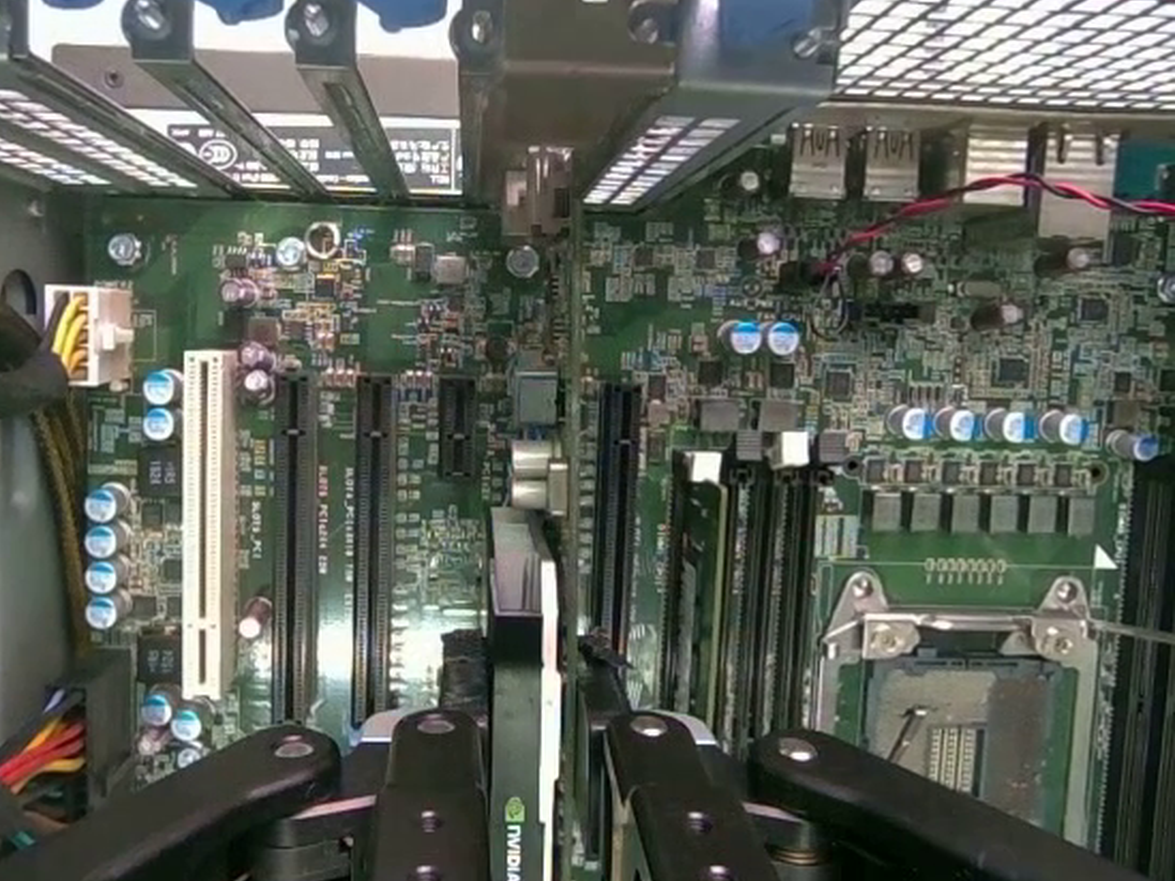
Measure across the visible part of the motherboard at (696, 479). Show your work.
Actual span ≈ 27.3 cm
Edge pixels: (91, 438), (1131, 509)
Span in pixels = √((1131 - 91)² + (509 - 438)²) = 1042 px
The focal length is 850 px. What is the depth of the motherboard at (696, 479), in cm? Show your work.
Distance from the camera = focal length · actual span / span in pixels = 850 · 27.3 / 1042 = 22.3 cm
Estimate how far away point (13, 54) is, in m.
0.105
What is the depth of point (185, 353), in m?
0.202
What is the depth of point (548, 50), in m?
0.106
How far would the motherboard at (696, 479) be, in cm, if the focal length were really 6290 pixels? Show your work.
Distance from the camera = focal length · actual span / span in pixels = 6290 · 27.3 / 1042 = 164.8 cm
